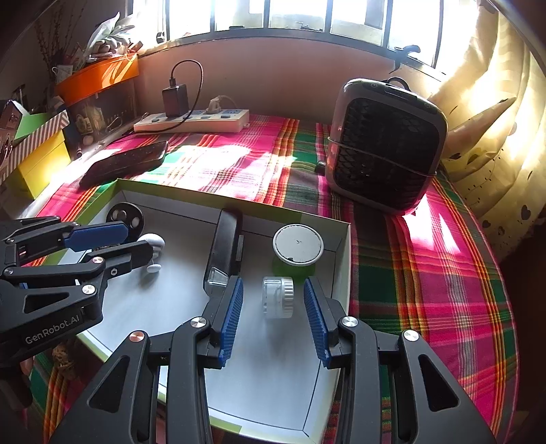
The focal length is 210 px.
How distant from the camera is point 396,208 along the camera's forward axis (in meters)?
0.194

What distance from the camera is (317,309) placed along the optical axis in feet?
0.287

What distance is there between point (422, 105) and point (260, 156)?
8.53 inches

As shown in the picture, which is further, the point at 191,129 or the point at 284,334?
the point at 191,129

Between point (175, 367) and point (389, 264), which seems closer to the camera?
point (175, 367)

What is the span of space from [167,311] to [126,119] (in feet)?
1.954

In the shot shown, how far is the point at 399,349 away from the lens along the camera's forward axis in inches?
2.39

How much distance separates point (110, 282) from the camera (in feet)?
0.455

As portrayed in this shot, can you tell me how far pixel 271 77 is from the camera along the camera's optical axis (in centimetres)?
39.5

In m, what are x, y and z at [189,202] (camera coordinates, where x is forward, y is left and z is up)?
(0.178, 0.073, 0.024)

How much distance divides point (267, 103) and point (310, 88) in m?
0.110

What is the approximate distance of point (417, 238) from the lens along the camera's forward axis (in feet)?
0.630

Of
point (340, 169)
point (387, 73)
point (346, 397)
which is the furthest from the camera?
point (387, 73)

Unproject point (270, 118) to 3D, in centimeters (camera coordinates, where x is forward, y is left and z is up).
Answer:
(41.1, 0.2, 24.0)

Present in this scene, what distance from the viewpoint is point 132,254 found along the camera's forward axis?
4.69 inches

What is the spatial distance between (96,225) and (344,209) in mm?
232

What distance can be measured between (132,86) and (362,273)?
2.280 feet

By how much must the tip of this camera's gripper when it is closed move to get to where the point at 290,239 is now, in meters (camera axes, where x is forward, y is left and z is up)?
(0.011, -0.012, 0.030)

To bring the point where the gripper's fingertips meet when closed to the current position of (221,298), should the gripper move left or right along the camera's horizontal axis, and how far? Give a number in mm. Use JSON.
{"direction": "left", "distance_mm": 25}

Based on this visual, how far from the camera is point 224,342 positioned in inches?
2.82

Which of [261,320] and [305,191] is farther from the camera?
[305,191]

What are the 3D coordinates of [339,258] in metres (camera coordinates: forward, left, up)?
(0.153, -0.051, -0.022)

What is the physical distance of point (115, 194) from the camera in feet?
0.609

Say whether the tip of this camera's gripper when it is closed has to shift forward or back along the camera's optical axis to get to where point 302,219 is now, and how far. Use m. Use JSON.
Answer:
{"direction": "forward", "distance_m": 0.028}

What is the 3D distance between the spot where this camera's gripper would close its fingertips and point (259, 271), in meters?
0.031

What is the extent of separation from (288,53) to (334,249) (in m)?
0.447

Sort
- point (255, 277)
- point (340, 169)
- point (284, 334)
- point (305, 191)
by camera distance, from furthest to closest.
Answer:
point (305, 191)
point (340, 169)
point (255, 277)
point (284, 334)
